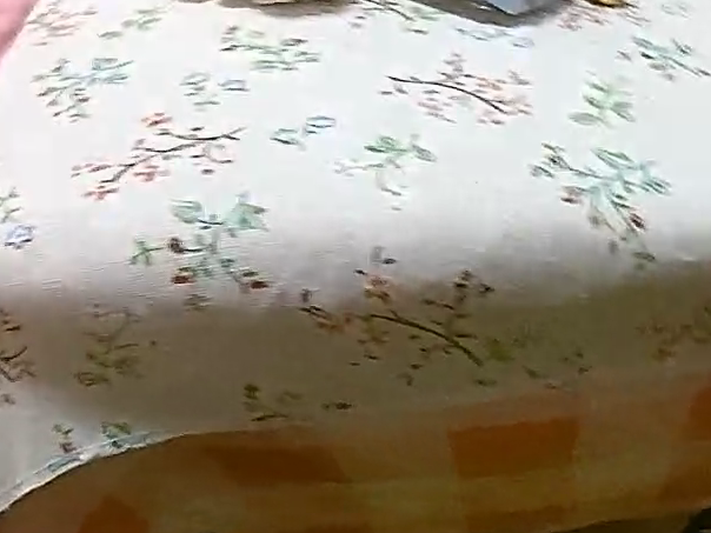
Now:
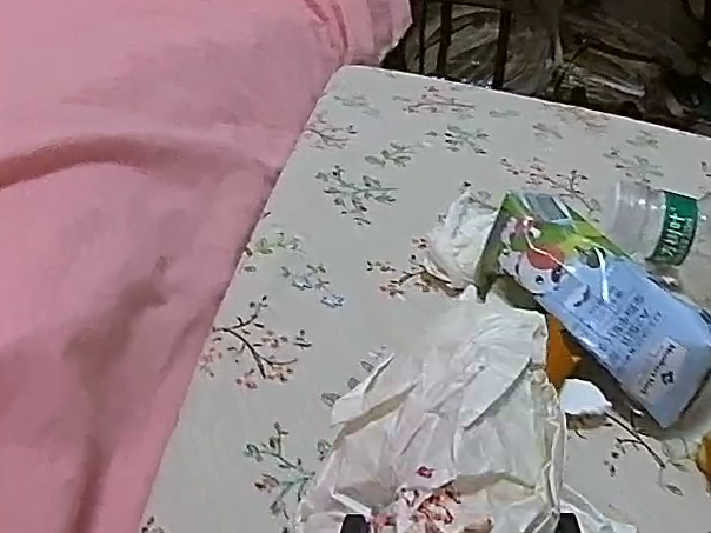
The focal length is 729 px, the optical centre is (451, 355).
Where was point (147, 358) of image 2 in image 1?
out of view
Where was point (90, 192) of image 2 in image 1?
out of view
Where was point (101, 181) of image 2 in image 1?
out of view
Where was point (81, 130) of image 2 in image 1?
out of view
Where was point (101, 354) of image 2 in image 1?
out of view
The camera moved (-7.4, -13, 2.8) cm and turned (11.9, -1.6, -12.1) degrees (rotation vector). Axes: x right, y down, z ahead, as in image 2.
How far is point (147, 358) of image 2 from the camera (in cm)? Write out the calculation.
Same point in image 1: out of view, so can't triangulate
Depth by eye ≈ 27.3 cm
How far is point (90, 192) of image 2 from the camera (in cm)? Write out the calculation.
Same point in image 1: out of view, so can't triangulate
Depth by eye ≈ 27.9 cm
